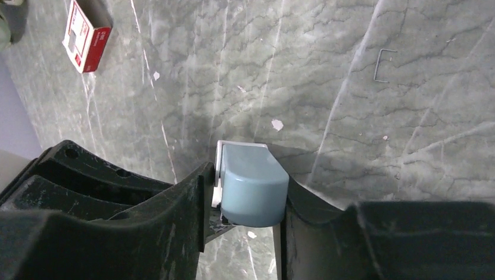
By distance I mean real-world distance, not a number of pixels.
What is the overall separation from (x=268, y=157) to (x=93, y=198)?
0.384ft

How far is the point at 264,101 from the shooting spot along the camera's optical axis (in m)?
0.144

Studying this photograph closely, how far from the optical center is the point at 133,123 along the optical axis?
253mm

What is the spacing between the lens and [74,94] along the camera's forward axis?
0.328 metres

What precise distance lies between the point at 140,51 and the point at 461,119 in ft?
0.683

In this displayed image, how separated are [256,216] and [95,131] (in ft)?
0.981

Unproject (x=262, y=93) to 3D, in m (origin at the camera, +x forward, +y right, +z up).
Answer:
(0.144, 0.008, 0.026)

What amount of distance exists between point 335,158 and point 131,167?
241mm

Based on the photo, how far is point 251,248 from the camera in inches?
7.90

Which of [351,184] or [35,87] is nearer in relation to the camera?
[351,184]

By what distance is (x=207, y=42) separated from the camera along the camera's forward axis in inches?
6.15

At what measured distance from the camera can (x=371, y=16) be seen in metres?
0.098

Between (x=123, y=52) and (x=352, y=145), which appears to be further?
(x=123, y=52)

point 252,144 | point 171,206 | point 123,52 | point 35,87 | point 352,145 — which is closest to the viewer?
point 171,206

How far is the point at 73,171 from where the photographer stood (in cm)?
15.6

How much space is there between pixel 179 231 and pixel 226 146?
62mm

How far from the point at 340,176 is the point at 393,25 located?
0.235 ft

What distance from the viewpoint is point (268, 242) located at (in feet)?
0.605

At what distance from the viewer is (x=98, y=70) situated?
0.263m

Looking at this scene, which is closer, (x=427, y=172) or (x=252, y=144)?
(x=427, y=172)

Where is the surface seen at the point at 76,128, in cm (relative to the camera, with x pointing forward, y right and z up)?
(37.1, -24.4, 1.6)

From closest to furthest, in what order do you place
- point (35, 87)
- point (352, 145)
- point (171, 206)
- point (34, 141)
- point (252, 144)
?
1. point (171, 206)
2. point (352, 145)
3. point (252, 144)
4. point (35, 87)
5. point (34, 141)

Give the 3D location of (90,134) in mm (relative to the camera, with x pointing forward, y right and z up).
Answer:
(343, -207, 7)
